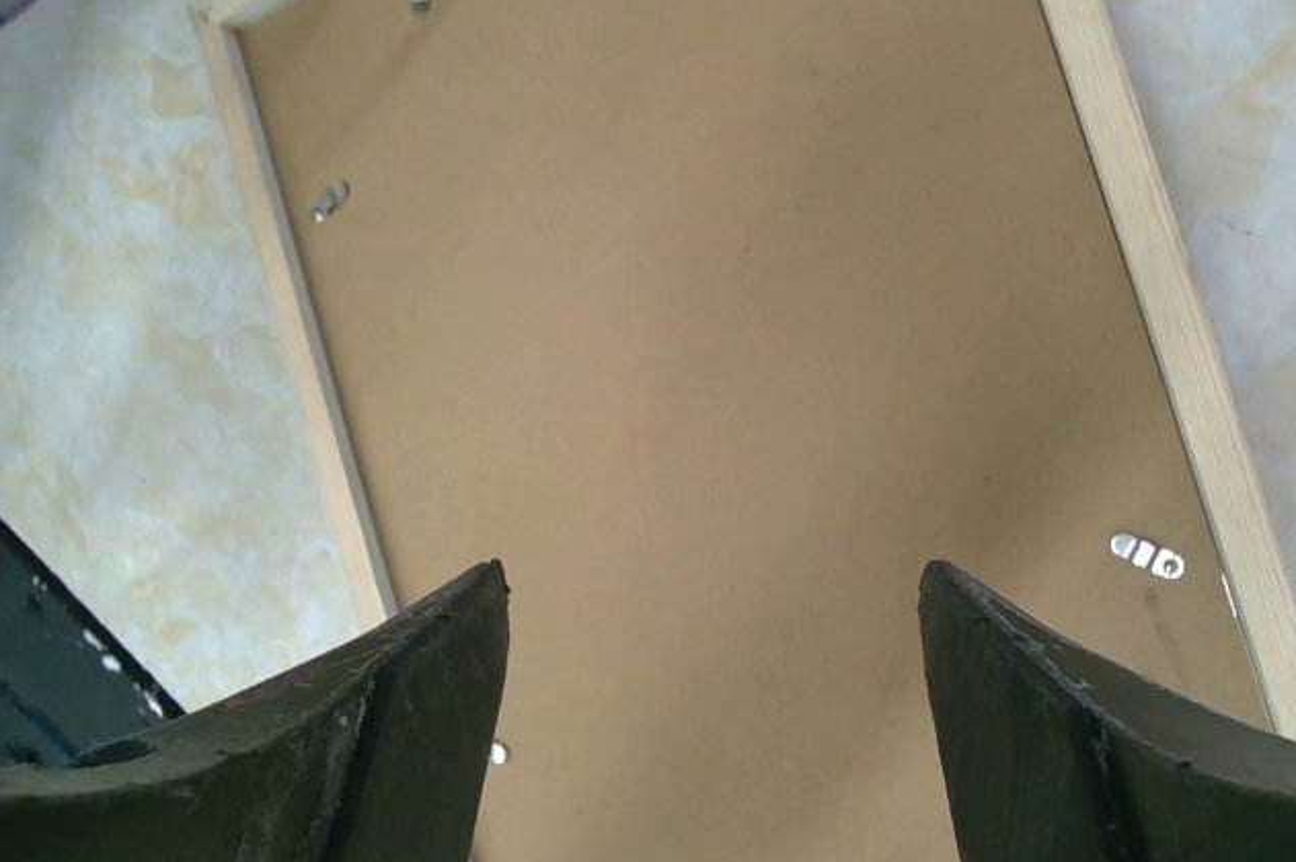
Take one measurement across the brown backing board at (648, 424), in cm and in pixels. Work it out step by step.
Actual size ~ 30.8 cm
Endpoints: (373, 506), (1129, 282)
Size in pixels = sqrt((1129 - 373)**2 + (506 - 282)**2) = 788 px
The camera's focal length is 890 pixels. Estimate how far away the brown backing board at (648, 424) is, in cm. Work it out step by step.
Distance from the camera = focal length * actual size / size in pixels = 890 * 30.8 / 788 = 34.8 cm
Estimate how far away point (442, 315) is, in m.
0.361
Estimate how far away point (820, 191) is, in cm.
31.2
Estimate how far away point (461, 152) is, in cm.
35.3
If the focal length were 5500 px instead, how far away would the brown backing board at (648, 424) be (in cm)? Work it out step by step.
Distance from the camera = focal length * actual size / size in pixels = 5500 * 30.8 / 788 = 215.0 cm
